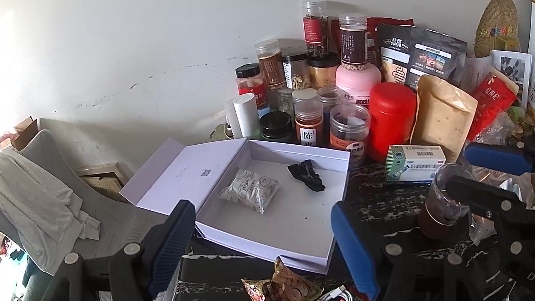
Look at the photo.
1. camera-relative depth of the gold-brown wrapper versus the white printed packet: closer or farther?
closer
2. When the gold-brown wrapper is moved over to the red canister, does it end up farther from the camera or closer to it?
farther
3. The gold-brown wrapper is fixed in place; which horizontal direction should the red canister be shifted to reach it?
left
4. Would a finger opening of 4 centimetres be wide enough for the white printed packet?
No
